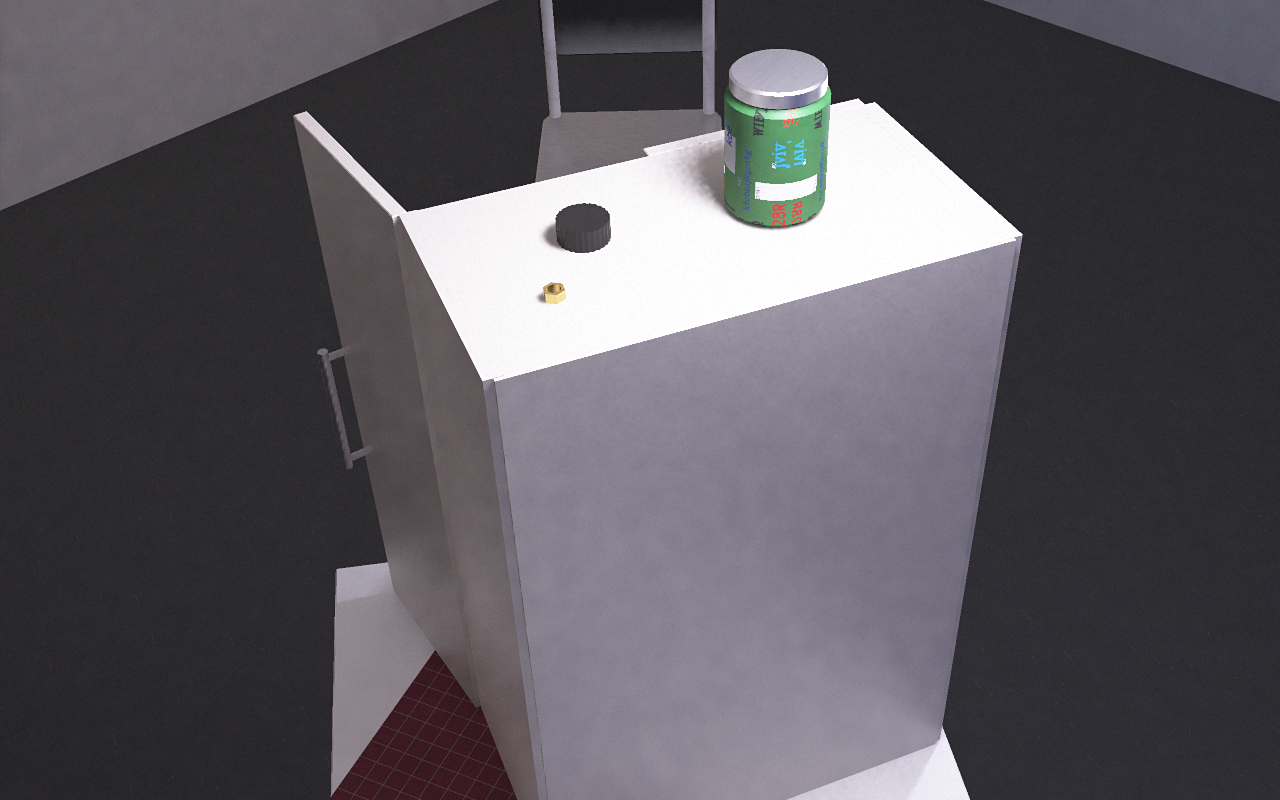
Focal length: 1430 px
Q1. The cap near <583, 228> — depth (m)?
A1. 1.15

Q2. From where the camera is, is the spot at <1002, 772> the more distant one compared to the nut near <554, 293>? (yes/no)
A2. yes

Q3. I want to know how far the jar near <776, 137> is from the camera. (in m)
A3. 1.11

